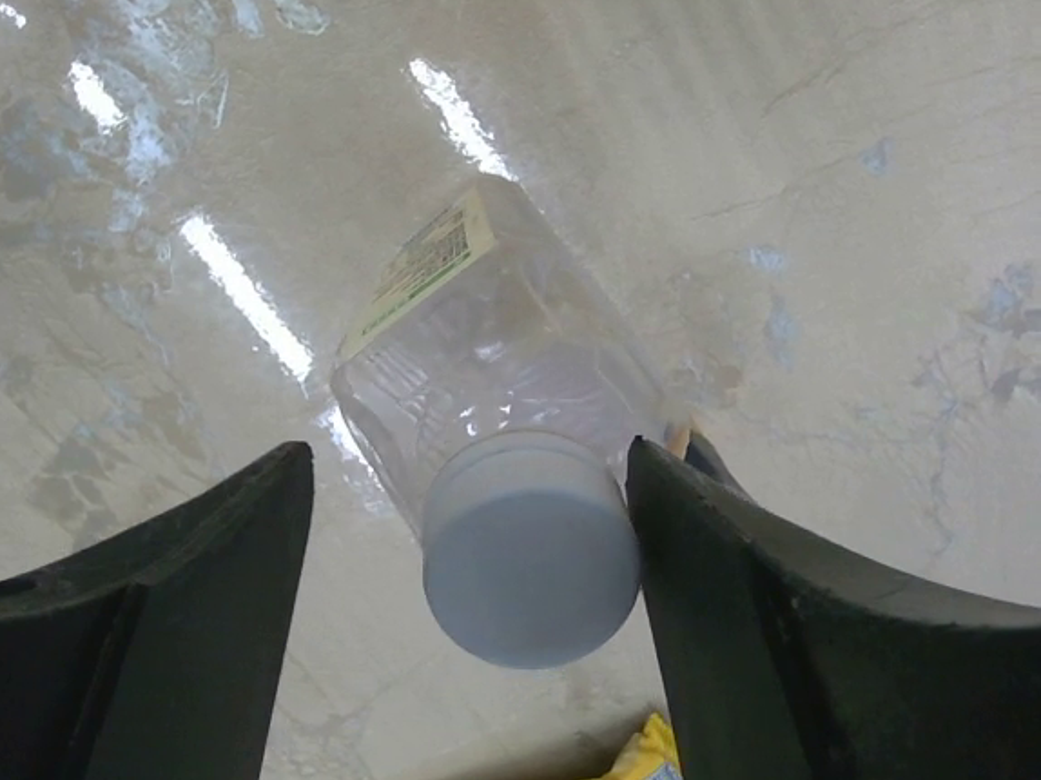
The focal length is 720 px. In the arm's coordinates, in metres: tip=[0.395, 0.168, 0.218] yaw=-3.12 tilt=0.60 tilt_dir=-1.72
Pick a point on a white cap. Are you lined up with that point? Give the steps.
White cap: pixel (530, 548)
Where the gripper would land if lowered vertically: (468, 452)
Offset right in the image ≈ 0.009 m
Offset up in the image ≈ -0.008 m
Image right, in the arm's axes = (cos(yaw), sin(yaw)) = (cos(-3.12), sin(-3.12)) = (-1.000, -0.022)
Image up, in the arm's axes = (-sin(yaw), cos(yaw)) = (0.022, -1.000)
Move = offset right × image right + offset up × image up = 0.009 × (-1.000, -0.022) + (-0.008) × (0.022, -1.000) = (-0.009, 0.008) m
Target = tip + move = (0.395, 0.168) + (-0.009, 0.008) = (0.386, 0.176) m
Length of the move = √((-0.009)² + 0.008²) = 0.012 m
Lined up (within 0.02 m)? 0.012 < 0.02, so yes
